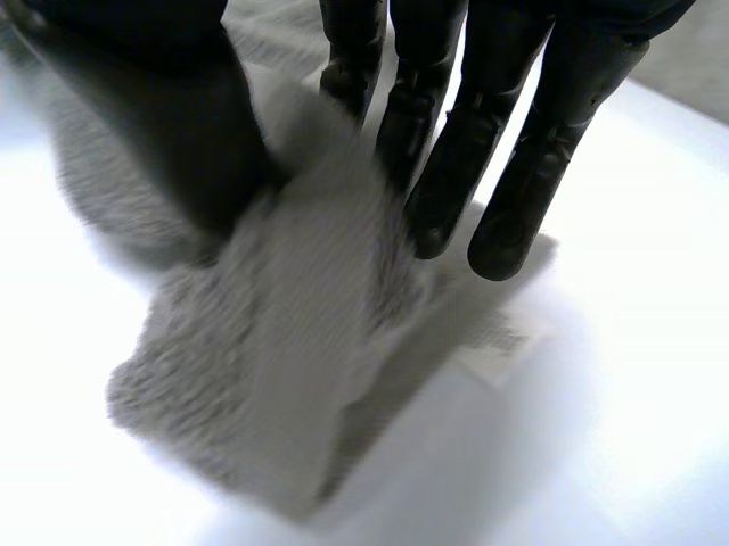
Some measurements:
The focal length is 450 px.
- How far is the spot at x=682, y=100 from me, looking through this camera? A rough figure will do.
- Depth: 0.54 m.
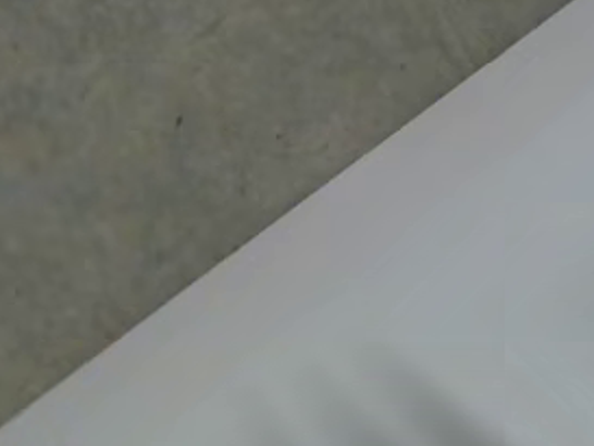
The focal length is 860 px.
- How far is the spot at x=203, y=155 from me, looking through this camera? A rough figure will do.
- Depth: 0.61 m.
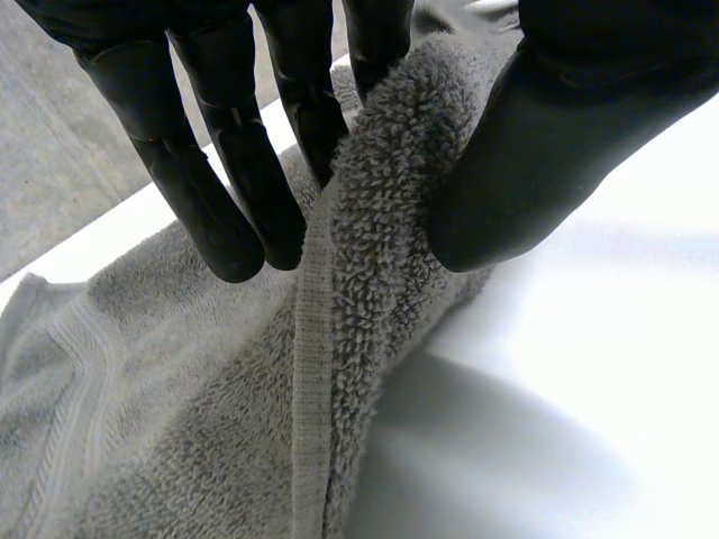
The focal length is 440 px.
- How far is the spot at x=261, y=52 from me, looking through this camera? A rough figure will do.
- Depth: 0.78 m.
